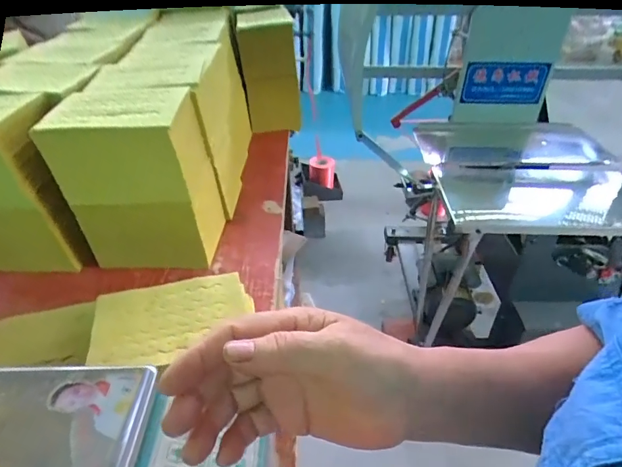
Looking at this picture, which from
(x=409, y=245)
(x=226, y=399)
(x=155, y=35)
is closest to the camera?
(x=226, y=399)

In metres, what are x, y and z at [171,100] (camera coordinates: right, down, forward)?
(-0.172, -0.163, 0.514)

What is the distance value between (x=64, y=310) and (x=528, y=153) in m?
1.260

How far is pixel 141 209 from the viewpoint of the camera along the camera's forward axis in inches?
21.04

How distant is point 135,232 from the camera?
559 millimetres

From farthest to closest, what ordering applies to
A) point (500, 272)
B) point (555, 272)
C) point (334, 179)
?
1. point (334, 179)
2. point (500, 272)
3. point (555, 272)

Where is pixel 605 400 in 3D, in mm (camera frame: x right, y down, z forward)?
(137, 78, 195)

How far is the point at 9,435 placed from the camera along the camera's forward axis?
0.309m

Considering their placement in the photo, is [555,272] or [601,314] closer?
[601,314]

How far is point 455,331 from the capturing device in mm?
1317

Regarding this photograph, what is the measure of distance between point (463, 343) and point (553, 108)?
1120 mm

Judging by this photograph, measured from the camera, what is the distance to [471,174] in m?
1.153

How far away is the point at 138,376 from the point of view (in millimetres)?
345

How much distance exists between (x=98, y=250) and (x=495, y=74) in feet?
4.031

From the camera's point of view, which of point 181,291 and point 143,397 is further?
point 181,291

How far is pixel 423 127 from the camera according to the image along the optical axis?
1.247 m

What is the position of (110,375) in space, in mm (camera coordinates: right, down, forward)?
(-168, 118, 348)

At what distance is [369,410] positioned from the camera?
0.231 m

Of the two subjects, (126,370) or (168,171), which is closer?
(126,370)

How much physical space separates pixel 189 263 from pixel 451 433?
1.435 feet

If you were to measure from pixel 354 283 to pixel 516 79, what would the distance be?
1.001m

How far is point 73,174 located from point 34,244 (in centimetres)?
14.1

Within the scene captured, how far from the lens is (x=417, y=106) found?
58.31 inches
